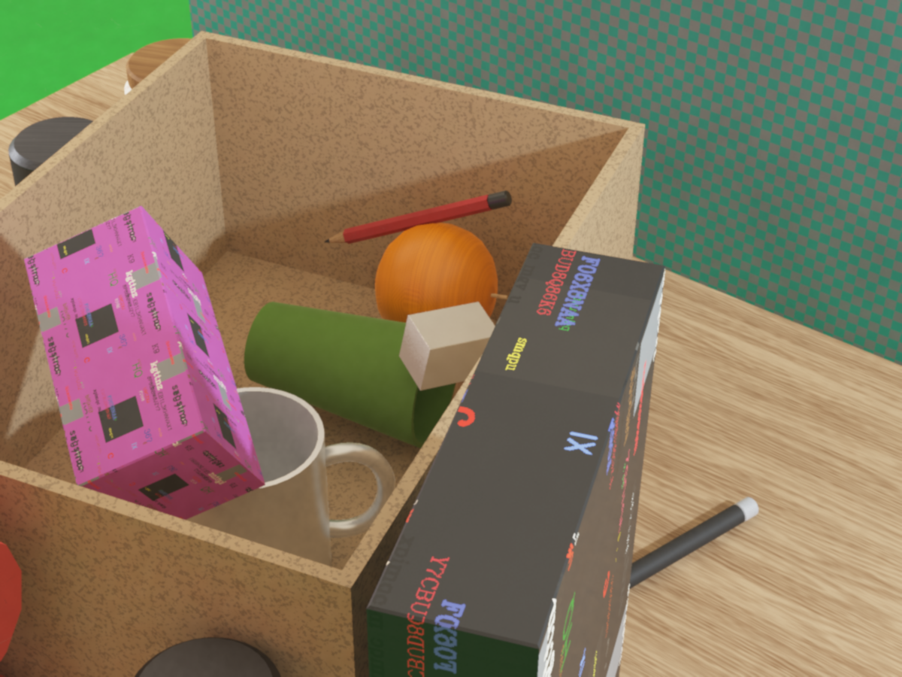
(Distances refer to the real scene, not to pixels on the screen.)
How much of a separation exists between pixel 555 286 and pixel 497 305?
452mm

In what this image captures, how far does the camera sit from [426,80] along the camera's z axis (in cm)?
95.1

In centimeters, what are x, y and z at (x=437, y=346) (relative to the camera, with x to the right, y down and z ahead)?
(-0.8, 0.4, 83.6)

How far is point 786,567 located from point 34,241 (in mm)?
461

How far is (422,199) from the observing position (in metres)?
1.000

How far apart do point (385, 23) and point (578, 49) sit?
0.616 ft

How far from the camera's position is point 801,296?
113.2cm

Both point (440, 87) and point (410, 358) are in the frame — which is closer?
point (410, 358)

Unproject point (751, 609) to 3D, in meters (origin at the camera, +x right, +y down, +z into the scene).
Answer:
(0.163, 0.147, 0.838)

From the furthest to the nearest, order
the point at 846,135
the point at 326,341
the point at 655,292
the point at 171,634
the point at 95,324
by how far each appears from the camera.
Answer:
the point at 846,135
the point at 326,341
the point at 95,324
the point at 171,634
the point at 655,292

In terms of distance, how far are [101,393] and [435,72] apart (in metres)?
0.598

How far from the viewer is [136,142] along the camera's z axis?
3.105ft

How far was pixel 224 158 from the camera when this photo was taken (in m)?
1.047

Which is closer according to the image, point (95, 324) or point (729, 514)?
point (95, 324)

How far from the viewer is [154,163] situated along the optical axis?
38.30 inches

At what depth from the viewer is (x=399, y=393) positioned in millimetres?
877

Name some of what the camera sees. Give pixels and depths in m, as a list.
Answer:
- box [141,370]: 0.718 m
- pencil [423,217]: 0.947 m

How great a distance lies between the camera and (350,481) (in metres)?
0.912
